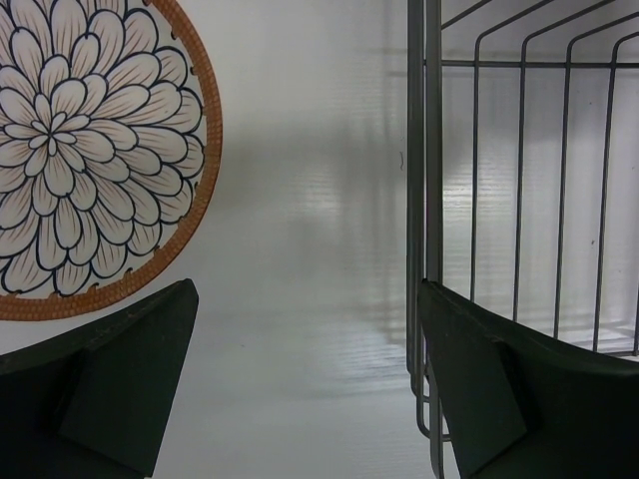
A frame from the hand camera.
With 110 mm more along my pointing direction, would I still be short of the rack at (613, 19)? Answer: Yes.
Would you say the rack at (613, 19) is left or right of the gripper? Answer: That's right.
